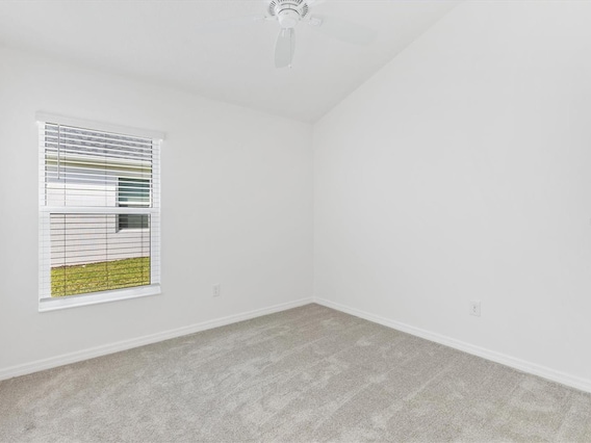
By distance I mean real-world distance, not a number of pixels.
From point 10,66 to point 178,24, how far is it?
3.85 feet

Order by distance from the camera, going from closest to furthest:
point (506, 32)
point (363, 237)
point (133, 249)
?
point (506, 32), point (133, 249), point (363, 237)

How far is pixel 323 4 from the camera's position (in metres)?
2.41

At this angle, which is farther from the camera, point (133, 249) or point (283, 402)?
point (133, 249)

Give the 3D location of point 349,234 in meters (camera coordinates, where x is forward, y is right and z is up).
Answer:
(3.77, 0.60, -0.15)

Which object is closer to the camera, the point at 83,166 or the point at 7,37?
the point at 7,37

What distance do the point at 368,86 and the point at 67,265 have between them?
3199 mm

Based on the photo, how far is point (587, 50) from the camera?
2.17 m

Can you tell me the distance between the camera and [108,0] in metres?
2.09

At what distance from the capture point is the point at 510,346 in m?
2.53

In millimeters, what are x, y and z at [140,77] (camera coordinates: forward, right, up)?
(2795, -1284, 1198)

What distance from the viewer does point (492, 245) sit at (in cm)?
263

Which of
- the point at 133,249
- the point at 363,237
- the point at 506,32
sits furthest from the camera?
the point at 363,237

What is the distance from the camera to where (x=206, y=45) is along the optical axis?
2.59 meters

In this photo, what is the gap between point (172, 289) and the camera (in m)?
3.06

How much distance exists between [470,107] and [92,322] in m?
3.47

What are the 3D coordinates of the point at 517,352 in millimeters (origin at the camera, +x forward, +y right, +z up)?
(2493, 1643, -966)

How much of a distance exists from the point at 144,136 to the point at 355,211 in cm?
220

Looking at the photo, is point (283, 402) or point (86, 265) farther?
point (86, 265)

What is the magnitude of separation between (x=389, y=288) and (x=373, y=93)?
1.99m

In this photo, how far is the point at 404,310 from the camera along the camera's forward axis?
3.23m

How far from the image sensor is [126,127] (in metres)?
2.78

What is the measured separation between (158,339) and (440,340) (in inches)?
97.3
